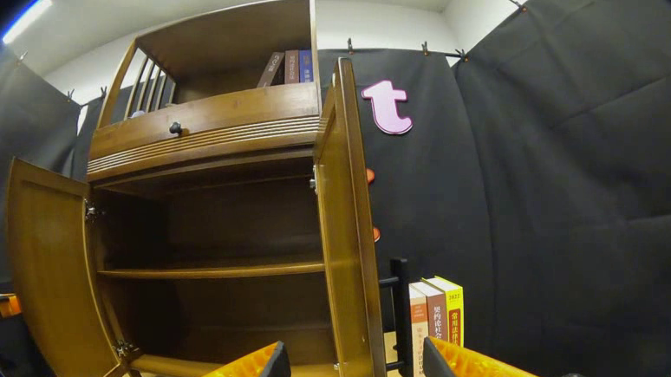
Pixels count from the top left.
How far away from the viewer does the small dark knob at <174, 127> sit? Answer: The depth is 48.3 centimeters.
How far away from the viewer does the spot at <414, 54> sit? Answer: The depth is 127.2 centimeters.
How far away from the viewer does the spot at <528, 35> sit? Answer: The depth is 76.2 centimeters.
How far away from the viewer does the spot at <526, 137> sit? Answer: The depth is 86.4 centimeters.
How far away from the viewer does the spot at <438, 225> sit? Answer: The depth is 102.6 centimeters.
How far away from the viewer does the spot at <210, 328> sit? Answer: The depth is 75.2 centimeters.
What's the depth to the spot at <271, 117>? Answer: 51.2 centimeters from the camera.
